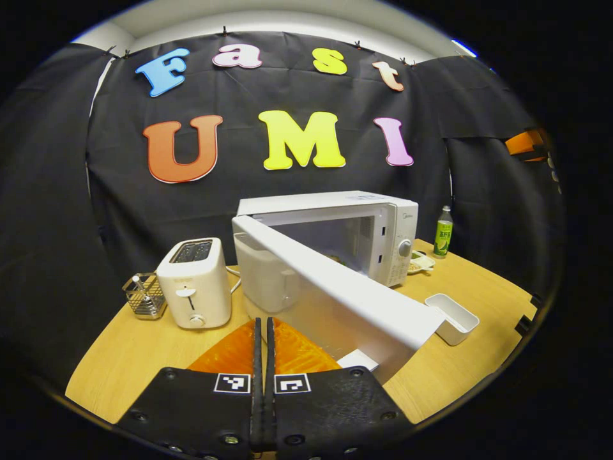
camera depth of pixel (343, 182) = 797 mm
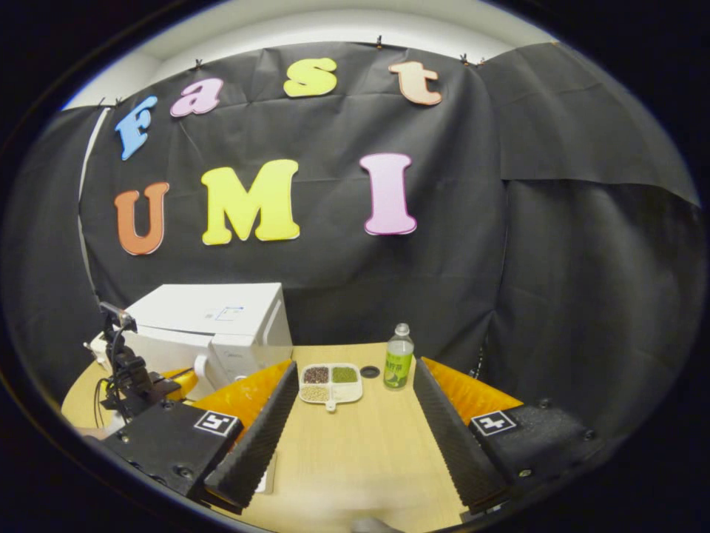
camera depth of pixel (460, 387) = 101 mm
